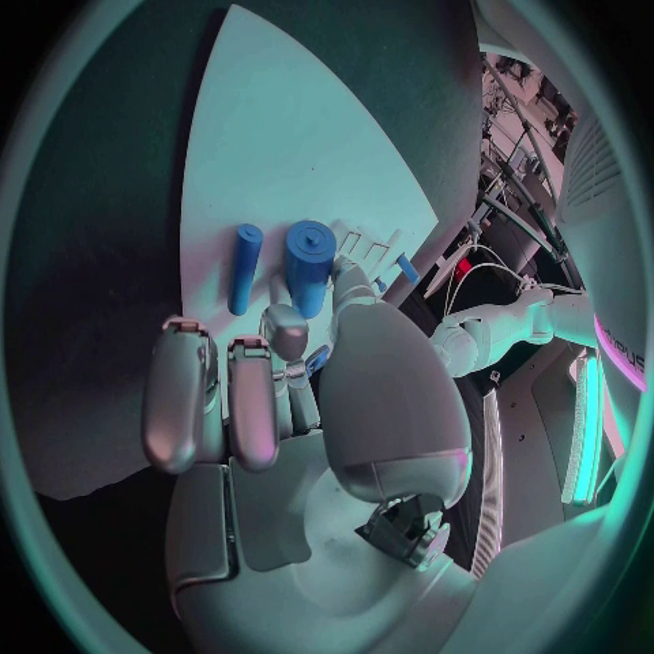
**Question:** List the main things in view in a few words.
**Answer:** robot hand, blue cylinders, white board, white slotted part, another robot arm, light strip, cables

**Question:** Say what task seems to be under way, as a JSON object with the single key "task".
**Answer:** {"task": "picking up or handling blue cylindrical parts on a white board"}

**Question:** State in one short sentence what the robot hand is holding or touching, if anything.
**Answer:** The hand seems to be gripping or touching the thick blue cylinder between its thumb and a finger.

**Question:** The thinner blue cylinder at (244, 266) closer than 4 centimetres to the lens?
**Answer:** no

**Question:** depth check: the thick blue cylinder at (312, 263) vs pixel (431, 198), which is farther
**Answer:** pixel (431, 198)

